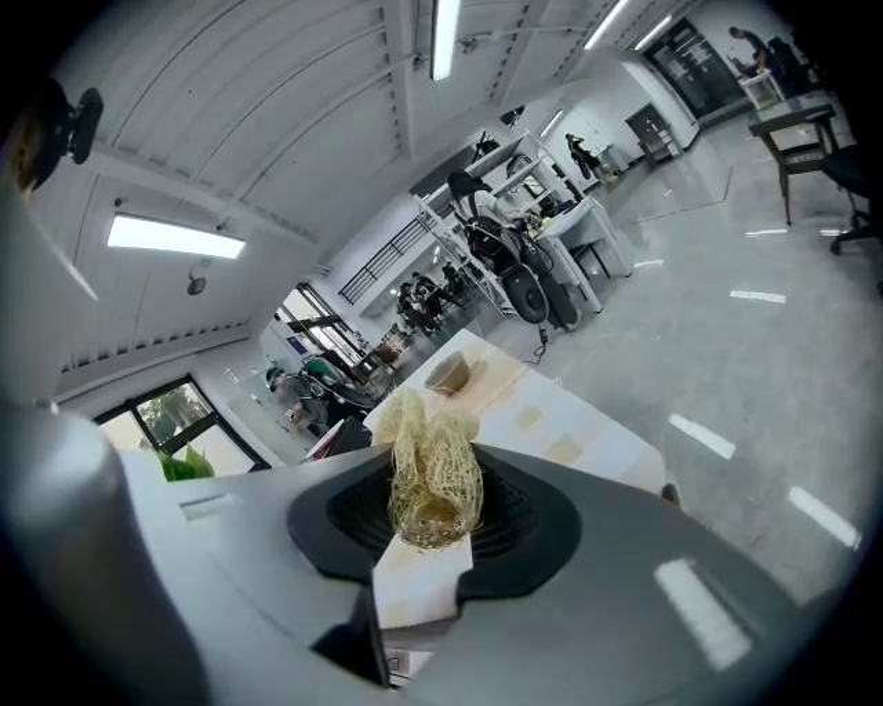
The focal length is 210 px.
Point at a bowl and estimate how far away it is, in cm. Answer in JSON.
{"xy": [449, 375], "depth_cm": 40.7}
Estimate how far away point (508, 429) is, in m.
0.243
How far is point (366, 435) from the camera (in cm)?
57.5
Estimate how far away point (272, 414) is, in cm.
192.7
